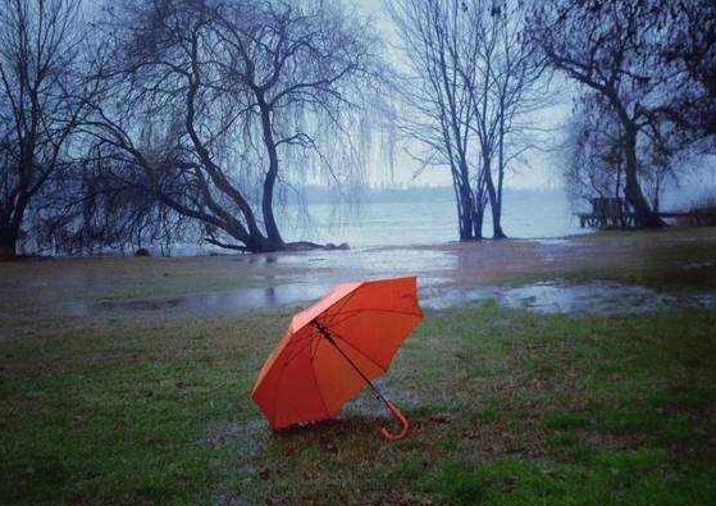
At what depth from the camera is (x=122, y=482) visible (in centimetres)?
375

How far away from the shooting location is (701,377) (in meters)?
5.00

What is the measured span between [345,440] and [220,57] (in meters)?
18.8

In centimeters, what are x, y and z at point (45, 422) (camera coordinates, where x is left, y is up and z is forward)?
(230, -124, 484)

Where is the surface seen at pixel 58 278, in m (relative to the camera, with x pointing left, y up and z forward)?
(6.93, -0.59, 15.24)

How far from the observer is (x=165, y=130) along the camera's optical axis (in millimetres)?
20551

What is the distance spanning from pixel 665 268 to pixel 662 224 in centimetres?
1795

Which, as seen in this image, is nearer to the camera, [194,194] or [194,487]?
[194,487]

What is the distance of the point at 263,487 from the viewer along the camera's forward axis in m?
3.58

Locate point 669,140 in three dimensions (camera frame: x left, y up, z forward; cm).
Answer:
(-948, 343, 1968)

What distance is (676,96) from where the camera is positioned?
12.8m

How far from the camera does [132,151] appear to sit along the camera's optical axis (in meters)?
20.7

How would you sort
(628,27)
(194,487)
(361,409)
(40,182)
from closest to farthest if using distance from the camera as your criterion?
(194,487) < (361,409) < (628,27) < (40,182)

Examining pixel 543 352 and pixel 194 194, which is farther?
pixel 194 194

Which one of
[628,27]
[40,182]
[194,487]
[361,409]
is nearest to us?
[194,487]

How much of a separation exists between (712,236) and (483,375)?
18.7 m

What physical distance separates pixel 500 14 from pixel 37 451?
8.05 m

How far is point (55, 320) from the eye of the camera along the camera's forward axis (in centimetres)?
942

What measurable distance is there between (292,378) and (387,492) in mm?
1158

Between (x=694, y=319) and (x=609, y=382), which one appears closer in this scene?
(x=609, y=382)

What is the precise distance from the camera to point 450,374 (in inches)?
221

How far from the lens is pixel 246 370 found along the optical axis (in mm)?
6104

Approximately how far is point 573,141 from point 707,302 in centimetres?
2175
